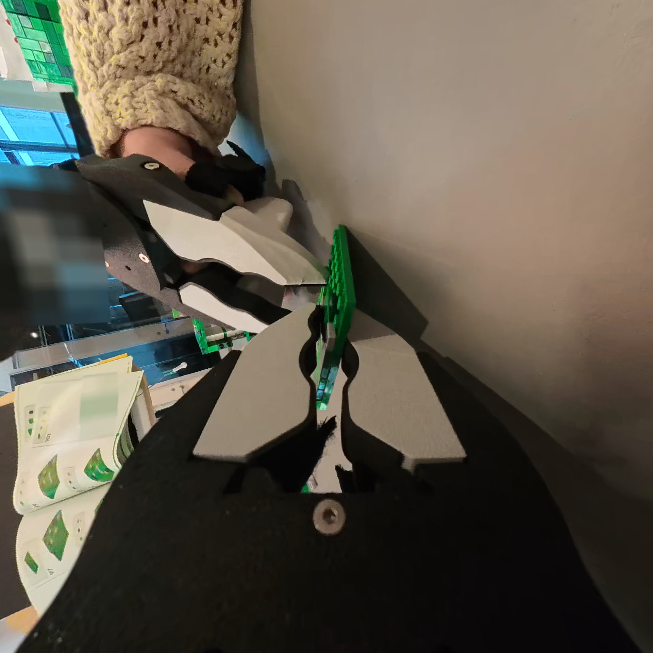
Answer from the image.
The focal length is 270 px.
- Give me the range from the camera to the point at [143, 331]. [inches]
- about 146.9 inches
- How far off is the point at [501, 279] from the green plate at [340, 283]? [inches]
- about 2.0 inches
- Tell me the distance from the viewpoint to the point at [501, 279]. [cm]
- about 8.0 centimeters
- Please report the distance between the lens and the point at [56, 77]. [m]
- about 0.286 meters
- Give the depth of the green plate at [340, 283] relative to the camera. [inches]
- about 3.9 inches
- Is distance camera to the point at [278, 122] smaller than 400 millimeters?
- yes
